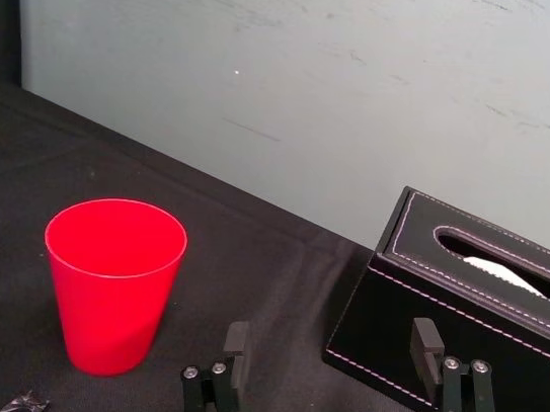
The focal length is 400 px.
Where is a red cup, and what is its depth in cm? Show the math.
Pixel: (115, 250)
Opposite edges: (108, 198), (140, 361)
Apparent size = √((140 − 108)² + (361 − 198)²) = 166 px
Physical size ≈ 9.3 cm
Depth = focal length × physical size ÷ apparent size = 400 × 9.3 ÷ 166 = 22.4 cm
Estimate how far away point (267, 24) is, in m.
0.649
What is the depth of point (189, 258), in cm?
32.1
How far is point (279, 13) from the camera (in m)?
0.637
